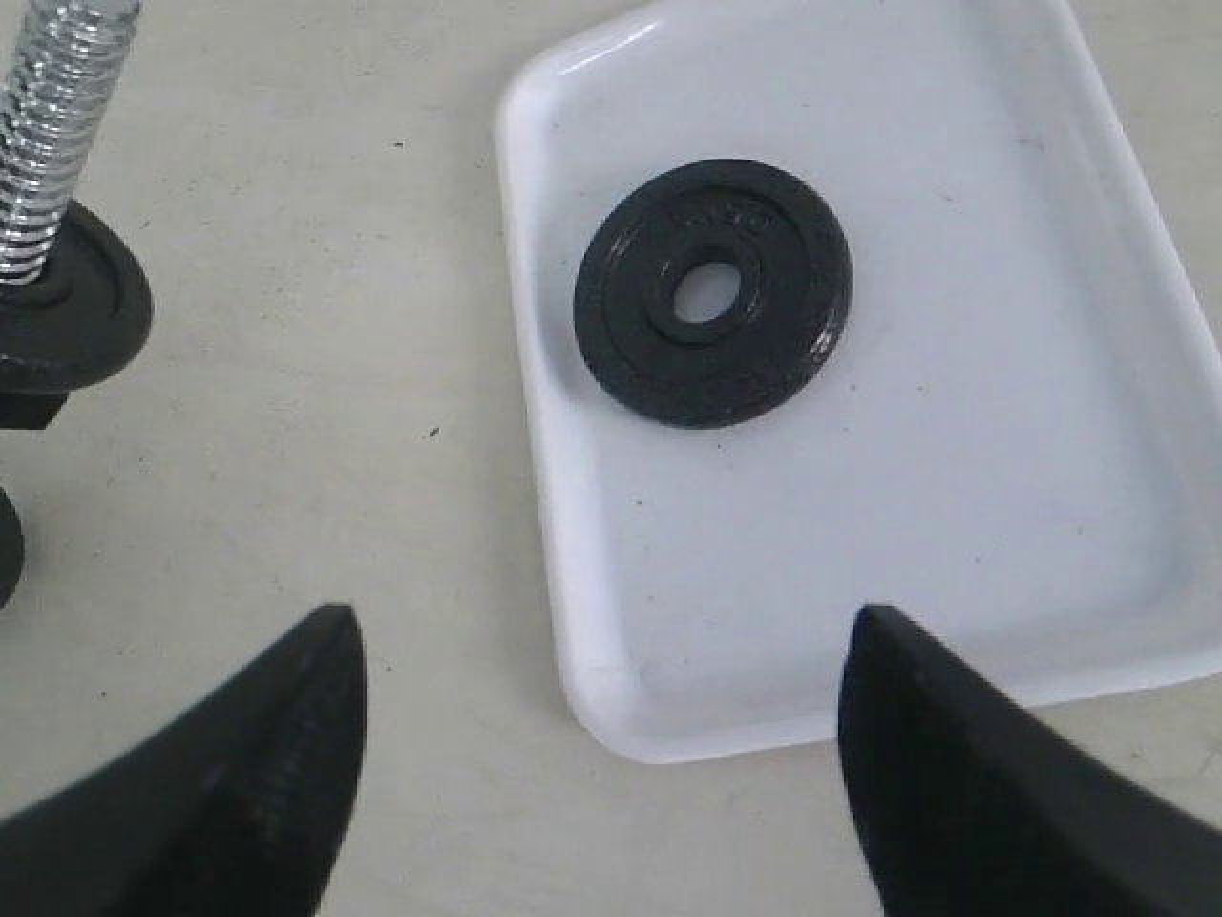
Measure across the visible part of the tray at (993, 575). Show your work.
True size ≈ 20.4 cm
Opposite edges: (526, 399), (1201, 315)
Size in the image = √((1201 - 526)² + (399 - 315)²) = 680 px
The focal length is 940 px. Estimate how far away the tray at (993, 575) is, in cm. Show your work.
Depth = focal length × true size / size in the image = 940 × 20.4 / 680 = 28.2 cm
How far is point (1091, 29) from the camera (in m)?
0.300
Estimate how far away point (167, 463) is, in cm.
38.5
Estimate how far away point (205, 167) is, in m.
0.435
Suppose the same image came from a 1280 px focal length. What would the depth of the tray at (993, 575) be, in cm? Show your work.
Depth = focal length × true size / size in the image = 1280 × 20.4 / 680 = 38.4 cm
